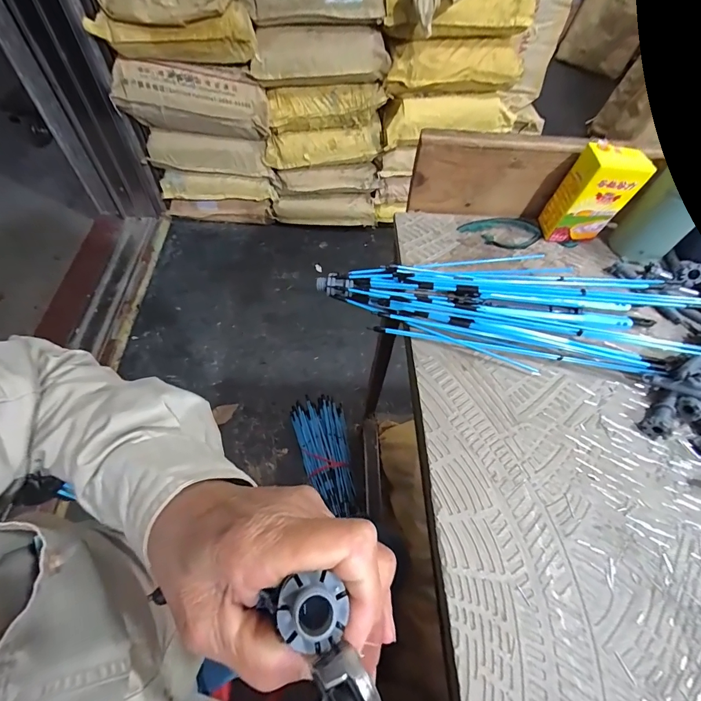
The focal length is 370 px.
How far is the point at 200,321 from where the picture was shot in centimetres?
128.4

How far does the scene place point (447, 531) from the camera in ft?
0.942

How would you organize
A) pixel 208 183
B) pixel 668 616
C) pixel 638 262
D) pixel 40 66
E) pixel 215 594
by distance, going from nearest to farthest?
pixel 215 594 < pixel 668 616 < pixel 638 262 < pixel 40 66 < pixel 208 183

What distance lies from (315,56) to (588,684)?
1.428 meters

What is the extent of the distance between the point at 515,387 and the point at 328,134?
1.221 meters

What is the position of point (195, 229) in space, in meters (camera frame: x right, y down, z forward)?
(-0.627, -0.489, 1.504)

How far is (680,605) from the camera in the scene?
27.2 cm

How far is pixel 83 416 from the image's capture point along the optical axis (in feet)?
0.752

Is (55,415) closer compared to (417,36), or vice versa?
(55,415)

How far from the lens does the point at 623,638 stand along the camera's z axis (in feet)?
0.847

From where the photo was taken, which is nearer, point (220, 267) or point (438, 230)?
point (438, 230)

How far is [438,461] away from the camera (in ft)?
1.036

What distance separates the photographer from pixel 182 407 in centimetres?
25.5

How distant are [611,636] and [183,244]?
62.67 inches

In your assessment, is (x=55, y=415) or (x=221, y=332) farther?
(x=221, y=332)

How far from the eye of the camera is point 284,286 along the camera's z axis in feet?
4.590

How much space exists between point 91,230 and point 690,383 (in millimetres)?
1840

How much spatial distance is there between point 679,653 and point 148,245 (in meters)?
1.611

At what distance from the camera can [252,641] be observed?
138 mm

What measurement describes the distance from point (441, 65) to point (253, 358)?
106.0 centimetres

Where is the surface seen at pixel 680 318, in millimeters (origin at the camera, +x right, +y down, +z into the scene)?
(364, -35, 410)

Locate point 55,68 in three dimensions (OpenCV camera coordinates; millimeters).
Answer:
(-851, -816, 1074)

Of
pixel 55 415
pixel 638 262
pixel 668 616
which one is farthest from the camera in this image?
pixel 638 262
